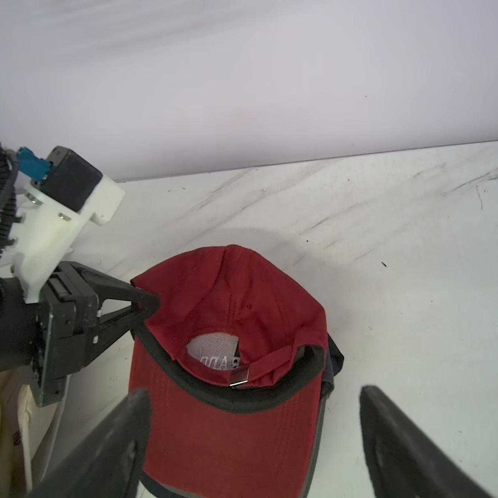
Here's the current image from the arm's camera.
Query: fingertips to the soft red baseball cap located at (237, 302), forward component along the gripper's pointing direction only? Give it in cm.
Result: 20.0cm
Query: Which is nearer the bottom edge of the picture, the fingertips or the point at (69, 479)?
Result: The point at (69, 479)
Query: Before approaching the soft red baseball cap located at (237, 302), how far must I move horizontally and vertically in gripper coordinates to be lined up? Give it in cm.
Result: Left by 1.8cm, down by 11.6cm
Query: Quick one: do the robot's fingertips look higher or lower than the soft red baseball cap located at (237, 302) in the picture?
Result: Lower
